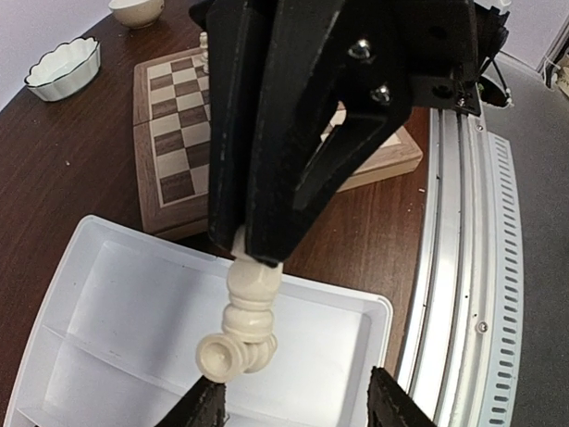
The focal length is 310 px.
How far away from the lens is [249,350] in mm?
88

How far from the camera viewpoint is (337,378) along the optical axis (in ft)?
0.708

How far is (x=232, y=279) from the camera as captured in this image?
8.9 cm

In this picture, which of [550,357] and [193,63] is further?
[193,63]

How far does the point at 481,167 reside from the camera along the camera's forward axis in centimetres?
33.0

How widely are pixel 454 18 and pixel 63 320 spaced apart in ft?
1.060

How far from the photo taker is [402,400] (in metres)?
0.068

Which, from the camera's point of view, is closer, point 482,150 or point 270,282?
point 270,282

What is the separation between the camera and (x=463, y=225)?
0.288 m

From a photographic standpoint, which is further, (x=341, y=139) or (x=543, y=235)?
(x=543, y=235)

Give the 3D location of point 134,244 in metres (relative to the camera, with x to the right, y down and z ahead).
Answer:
(-0.131, 0.027, 0.249)

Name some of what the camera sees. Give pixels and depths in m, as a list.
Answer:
- metal rail [462, 269]: 0.264 m

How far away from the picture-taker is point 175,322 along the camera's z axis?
0.767ft

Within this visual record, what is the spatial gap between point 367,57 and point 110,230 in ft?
0.795

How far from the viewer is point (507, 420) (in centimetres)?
18.6

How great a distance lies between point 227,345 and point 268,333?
1.4cm

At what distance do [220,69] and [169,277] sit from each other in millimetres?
211

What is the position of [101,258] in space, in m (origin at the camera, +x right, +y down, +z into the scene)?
(-0.174, 0.042, 0.258)
